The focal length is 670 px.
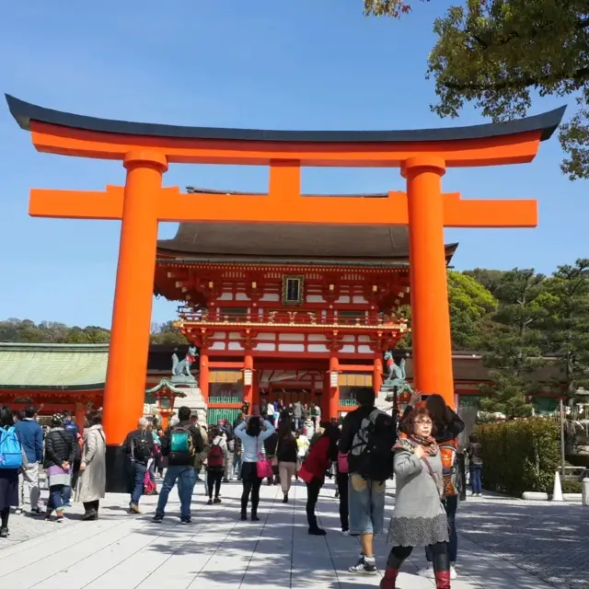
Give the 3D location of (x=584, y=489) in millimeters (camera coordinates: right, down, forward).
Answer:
(5599, 3754, 12859)

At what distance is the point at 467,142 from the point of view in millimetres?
13500

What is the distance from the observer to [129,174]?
1349cm

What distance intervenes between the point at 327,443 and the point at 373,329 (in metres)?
16.5

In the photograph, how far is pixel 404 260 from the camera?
24.0 metres

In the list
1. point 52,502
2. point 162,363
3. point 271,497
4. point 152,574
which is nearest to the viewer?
point 152,574

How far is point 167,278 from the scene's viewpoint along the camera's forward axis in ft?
86.6

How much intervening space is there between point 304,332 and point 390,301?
171 inches

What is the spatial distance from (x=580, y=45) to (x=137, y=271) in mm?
9080

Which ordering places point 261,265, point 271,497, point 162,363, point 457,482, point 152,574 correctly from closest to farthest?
point 152,574 < point 457,482 < point 271,497 < point 261,265 < point 162,363

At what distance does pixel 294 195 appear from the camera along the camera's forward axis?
13.5 meters

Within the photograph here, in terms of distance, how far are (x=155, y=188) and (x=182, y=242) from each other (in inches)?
503

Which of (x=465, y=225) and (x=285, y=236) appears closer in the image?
(x=465, y=225)

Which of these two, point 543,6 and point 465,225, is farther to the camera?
point 465,225

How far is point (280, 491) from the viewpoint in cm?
1357

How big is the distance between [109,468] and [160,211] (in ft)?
16.7

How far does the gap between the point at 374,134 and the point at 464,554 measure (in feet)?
29.1

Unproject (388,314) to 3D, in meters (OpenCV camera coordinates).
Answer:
(4.00, 0.84, 28.27)

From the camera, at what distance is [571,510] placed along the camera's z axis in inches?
459

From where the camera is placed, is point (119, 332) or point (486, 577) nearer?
point (486, 577)

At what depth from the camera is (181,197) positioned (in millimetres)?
13617

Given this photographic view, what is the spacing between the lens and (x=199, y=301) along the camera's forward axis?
27266mm

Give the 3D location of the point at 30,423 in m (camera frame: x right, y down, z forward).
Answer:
(-3.84, 1.88, 9.70)
